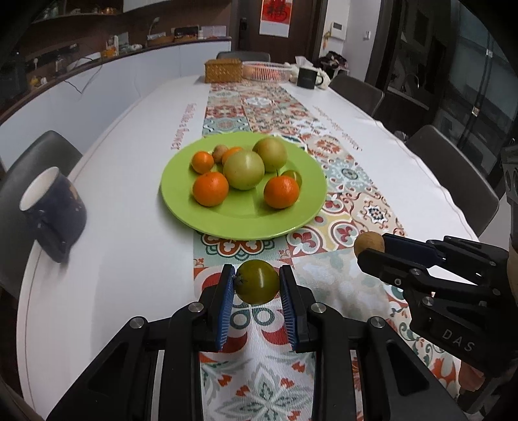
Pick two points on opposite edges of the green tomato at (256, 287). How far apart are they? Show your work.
True size ≈ 2.9 cm
Endpoints: (256, 259), (256, 305)
Size in pixels = 305 - 259 = 46 px
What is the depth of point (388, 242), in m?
0.138
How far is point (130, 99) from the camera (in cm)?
121.8
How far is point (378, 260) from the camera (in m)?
0.117
